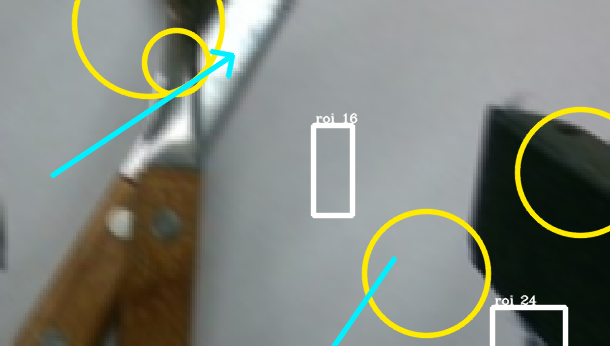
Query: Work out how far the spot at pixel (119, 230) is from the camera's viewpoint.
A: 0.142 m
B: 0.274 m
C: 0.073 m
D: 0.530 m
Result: A
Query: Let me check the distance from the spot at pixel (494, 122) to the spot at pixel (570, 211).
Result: 0.016 m
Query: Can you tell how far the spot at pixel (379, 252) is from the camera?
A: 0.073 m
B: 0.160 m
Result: B
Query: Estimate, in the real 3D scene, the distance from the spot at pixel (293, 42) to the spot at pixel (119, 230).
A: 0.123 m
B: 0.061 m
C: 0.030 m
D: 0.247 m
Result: B
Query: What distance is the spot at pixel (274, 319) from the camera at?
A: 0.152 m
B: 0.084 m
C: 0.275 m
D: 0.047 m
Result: A
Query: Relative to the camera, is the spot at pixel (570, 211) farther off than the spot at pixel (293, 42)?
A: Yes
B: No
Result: B
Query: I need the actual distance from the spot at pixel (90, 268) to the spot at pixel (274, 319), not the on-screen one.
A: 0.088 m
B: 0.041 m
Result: B
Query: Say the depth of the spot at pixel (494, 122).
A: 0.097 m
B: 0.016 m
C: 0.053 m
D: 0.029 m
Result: A
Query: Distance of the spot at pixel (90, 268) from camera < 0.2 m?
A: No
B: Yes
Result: B
